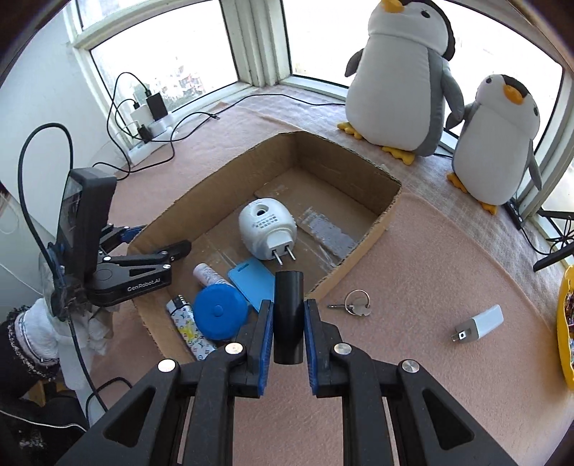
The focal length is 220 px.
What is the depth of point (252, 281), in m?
0.217
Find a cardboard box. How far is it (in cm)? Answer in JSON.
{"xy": [341, 199], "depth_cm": 26.4}
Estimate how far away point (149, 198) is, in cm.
32.4
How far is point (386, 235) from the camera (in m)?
0.238
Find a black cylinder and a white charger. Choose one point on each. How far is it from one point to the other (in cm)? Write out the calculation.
Black cylinder: pixel (287, 303), depth: about 11.7 cm
White charger: pixel (268, 227), depth: about 19.1 cm
Difference in the image plane: about 5.1 cm
Depth difference = 19.1 - 11.7 = 7.4 cm
Straight-line distance = sqrt(difference in the image plane^2 + depth difference^2) = sqrt(5.1^2 + 7.4^2) = 9.0 cm
